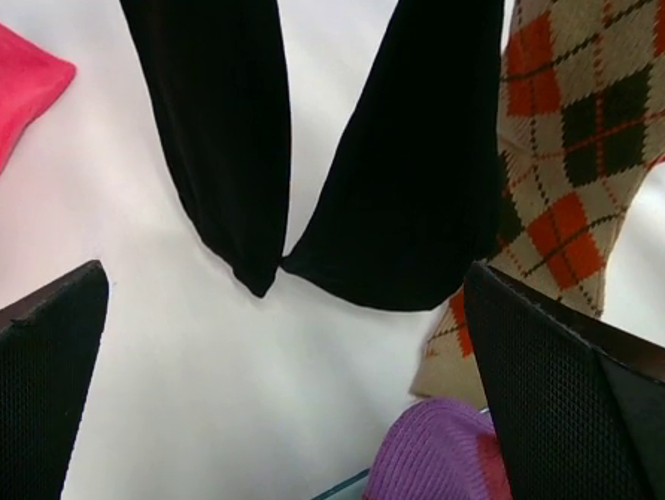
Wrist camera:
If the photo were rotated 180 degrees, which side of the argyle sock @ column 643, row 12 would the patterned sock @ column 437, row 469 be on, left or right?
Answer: Right
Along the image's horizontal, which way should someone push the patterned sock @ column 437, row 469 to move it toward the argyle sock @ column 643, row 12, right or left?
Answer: Right
